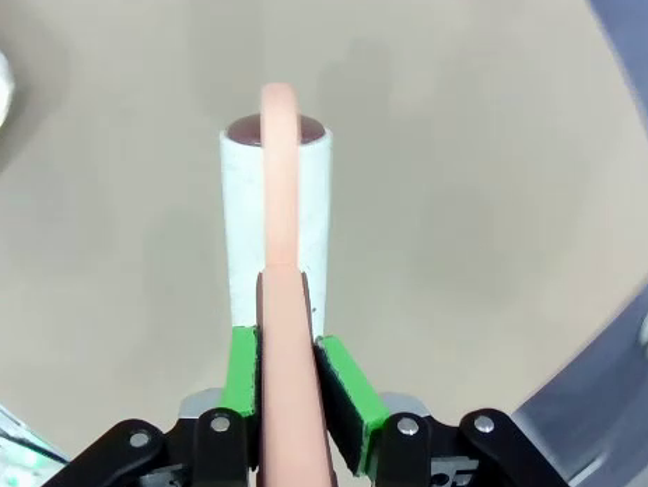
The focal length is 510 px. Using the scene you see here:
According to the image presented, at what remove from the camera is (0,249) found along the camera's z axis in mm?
321

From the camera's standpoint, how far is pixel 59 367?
14.33 inches

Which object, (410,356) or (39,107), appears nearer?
(39,107)

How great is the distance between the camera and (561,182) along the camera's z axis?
0.41 m

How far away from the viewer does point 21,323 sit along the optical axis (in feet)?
1.13

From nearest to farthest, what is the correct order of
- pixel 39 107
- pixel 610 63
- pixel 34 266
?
1. pixel 39 107
2. pixel 34 266
3. pixel 610 63

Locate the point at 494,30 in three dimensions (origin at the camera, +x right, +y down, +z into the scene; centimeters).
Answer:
(13.2, -16.2, 34.8)

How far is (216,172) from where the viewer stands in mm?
341

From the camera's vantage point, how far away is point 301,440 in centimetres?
11.2

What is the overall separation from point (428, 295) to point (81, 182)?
286 millimetres

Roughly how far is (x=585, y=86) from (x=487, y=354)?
10.30 inches

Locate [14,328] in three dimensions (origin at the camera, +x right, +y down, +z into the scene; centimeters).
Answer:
(-24.3, 6.8, 34.3)

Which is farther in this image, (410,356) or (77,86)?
(410,356)

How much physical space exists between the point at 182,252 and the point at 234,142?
0.637 ft

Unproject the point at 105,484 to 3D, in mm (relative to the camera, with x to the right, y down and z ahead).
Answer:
(-43, 48, 86)

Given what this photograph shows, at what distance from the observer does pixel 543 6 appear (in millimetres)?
349

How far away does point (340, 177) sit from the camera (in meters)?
0.36

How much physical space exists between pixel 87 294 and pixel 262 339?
0.26 meters

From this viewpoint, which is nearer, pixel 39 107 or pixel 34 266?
pixel 39 107

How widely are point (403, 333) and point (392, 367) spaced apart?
0.04 meters

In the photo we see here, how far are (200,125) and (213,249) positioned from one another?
9.1cm

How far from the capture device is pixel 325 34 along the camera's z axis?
0.32 m

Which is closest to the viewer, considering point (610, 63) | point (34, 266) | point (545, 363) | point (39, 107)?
point (39, 107)
